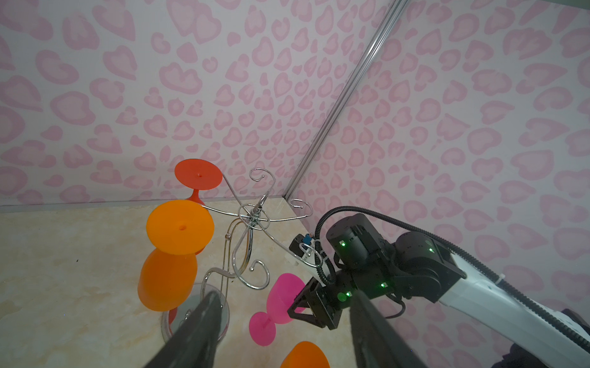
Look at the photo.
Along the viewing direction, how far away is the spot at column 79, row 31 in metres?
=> approx. 0.375 m
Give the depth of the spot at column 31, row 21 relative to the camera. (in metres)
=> approx. 0.335 m
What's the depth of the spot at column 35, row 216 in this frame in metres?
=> approx. 0.458 m
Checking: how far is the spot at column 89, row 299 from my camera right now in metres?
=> approx. 0.408 m
